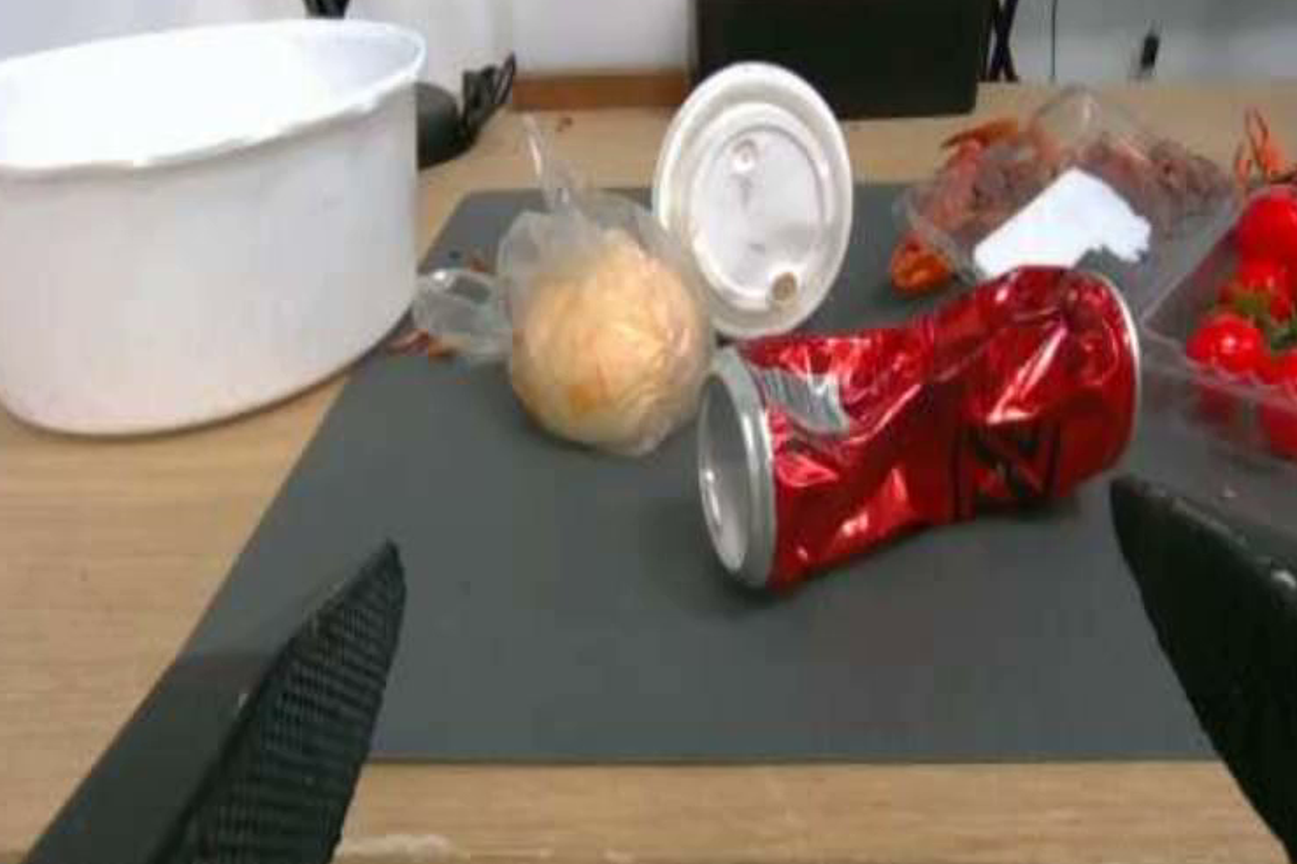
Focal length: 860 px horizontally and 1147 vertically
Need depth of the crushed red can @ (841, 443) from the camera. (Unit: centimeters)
approximately 25.1cm
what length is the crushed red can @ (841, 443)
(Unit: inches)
approximately 5.5in
